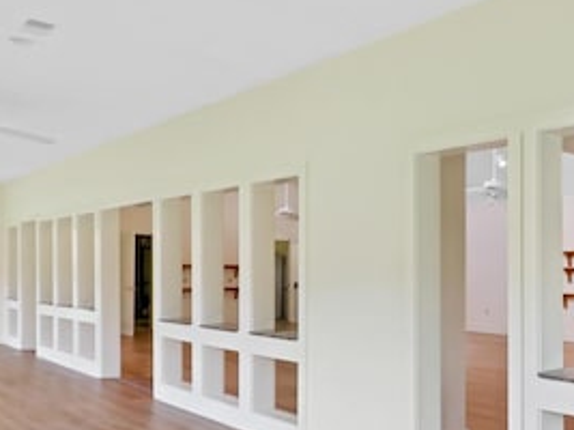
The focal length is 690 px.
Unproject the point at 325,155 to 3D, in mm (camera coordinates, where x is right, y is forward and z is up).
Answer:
(290, 4851, 403)

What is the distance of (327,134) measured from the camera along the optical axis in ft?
16.0

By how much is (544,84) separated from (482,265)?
444 inches

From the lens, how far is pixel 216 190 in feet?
20.4

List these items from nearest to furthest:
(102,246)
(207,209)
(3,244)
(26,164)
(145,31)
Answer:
1. (145,31)
2. (207,209)
3. (102,246)
4. (26,164)
5. (3,244)

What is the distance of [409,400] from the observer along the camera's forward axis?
3963 mm

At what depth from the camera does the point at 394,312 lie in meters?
4.15

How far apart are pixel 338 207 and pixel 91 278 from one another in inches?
220

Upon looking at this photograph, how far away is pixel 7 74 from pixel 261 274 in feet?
7.89

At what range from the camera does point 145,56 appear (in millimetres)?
5115

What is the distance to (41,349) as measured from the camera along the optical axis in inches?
425

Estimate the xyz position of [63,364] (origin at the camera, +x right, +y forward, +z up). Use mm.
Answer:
(-2934, 9770, -2043)

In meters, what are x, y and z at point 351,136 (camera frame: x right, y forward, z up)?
(0.45, 4.62, 0.51)

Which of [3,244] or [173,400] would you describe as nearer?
[173,400]

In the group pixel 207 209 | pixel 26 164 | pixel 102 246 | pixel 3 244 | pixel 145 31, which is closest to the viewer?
pixel 145 31

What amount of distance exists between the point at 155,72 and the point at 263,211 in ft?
4.36

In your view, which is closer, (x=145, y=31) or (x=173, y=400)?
(x=145, y=31)

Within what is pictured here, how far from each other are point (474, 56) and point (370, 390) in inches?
83.6

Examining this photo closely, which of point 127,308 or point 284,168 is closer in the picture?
point 284,168

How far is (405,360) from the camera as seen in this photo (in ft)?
13.2

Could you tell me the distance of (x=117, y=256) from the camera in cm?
875

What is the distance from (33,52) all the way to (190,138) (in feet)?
5.86

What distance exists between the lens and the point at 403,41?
423 cm
